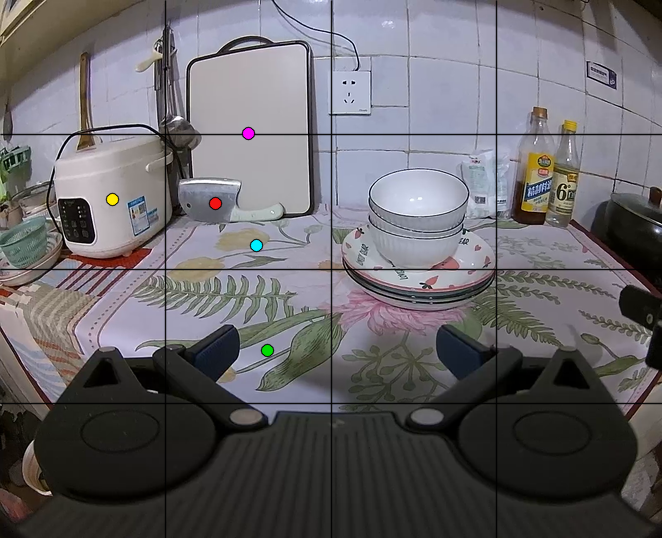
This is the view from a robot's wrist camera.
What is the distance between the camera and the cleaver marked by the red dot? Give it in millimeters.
I'd estimate 619 mm.

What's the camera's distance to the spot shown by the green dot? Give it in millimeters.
Estimated at 300 mm.

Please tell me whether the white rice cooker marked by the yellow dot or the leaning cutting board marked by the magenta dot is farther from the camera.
The leaning cutting board lies farther out.

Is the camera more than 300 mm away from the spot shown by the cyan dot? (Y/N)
Y

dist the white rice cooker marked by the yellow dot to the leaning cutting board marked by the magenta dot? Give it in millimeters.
About 299 mm, straight-line.

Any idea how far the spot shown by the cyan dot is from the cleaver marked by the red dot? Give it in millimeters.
They're about 181 mm apart.

